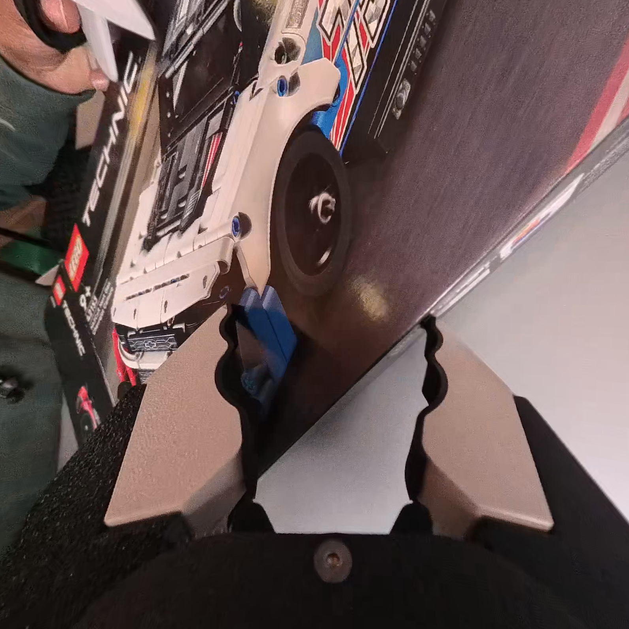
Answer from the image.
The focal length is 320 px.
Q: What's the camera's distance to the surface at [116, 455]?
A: 7.0 cm
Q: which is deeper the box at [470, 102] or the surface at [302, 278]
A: the surface at [302, 278]
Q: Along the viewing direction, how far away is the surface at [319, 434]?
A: 21.0 cm
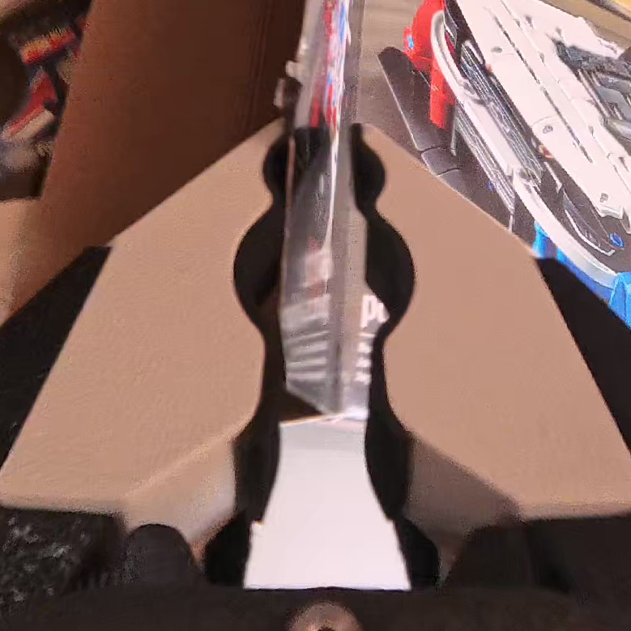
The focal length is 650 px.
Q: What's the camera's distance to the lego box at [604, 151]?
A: 26.4 cm
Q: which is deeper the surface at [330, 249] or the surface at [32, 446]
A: the surface at [330, 249]
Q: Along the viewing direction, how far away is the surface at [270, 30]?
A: 24.6 cm
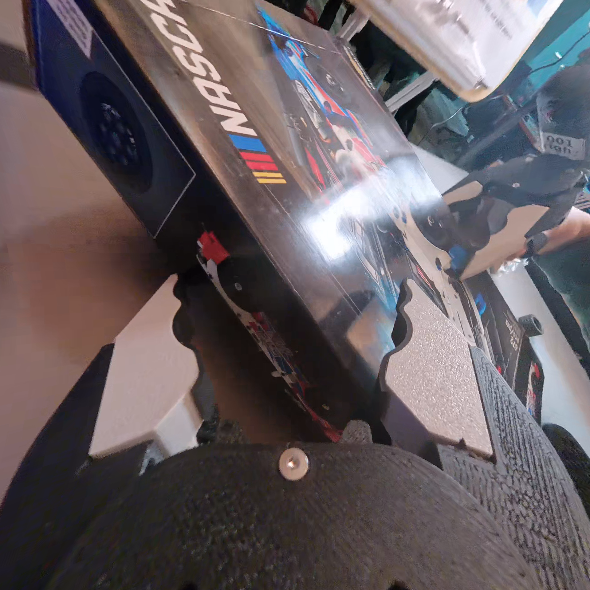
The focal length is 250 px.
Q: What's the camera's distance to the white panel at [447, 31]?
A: 27.4 cm
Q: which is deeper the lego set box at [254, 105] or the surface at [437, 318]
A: the lego set box at [254, 105]
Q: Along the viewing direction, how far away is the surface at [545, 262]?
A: 32.6 cm
